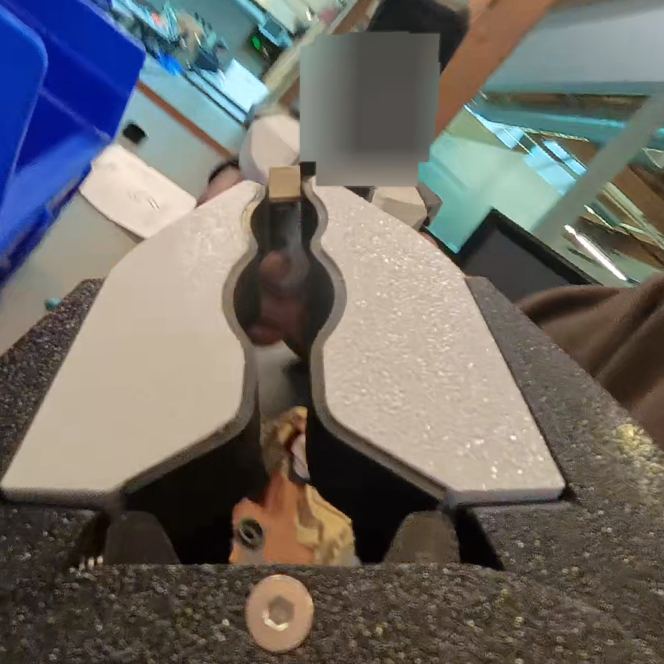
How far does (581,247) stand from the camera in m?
4.580

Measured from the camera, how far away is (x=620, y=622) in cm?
6.1

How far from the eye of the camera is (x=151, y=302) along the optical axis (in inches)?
3.49

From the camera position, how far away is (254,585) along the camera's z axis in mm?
57

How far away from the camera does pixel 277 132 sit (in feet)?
0.627

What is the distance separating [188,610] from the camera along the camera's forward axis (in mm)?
55

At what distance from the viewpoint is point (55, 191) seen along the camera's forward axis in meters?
0.185

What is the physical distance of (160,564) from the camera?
2.38 inches

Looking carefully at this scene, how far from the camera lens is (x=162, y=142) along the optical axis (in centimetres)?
117.0
